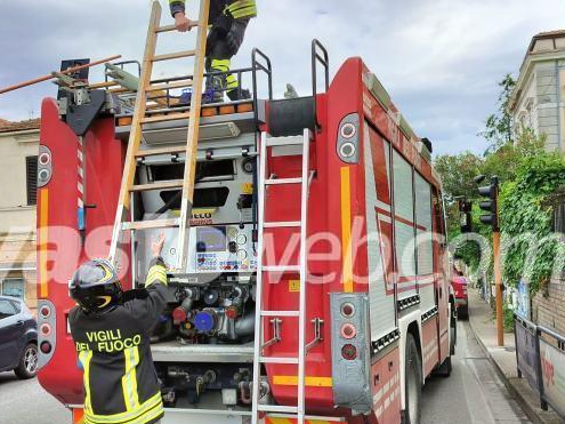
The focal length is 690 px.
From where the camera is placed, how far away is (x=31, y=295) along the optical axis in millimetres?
24088

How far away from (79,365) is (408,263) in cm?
315

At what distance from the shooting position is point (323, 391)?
15.1 feet

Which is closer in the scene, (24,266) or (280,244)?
(280,244)

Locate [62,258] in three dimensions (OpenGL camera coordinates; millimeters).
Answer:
(-1736, -369, -5405)

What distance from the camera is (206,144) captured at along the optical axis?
17.9ft

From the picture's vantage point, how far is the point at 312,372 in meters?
4.64

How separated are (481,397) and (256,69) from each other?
6097mm

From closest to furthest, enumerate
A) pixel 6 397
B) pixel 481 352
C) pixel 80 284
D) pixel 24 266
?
pixel 80 284 → pixel 6 397 → pixel 481 352 → pixel 24 266

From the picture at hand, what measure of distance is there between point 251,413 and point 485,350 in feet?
34.5

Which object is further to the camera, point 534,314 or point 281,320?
point 534,314

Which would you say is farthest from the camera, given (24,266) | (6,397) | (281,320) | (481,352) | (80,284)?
(24,266)

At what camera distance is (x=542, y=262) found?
13.5m

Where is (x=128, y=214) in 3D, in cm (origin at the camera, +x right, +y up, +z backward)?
(-120, -2, -536)

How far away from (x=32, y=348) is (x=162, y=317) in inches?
284

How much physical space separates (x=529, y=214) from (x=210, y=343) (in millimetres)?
10895

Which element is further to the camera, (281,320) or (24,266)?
(24,266)

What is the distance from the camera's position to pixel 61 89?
219 inches

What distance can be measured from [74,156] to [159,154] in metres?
0.69

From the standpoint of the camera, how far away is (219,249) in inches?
219

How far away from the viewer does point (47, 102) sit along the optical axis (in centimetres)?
556

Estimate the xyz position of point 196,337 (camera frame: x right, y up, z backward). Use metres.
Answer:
(-0.66, -0.96, -5.27)

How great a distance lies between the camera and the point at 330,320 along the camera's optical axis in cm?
459
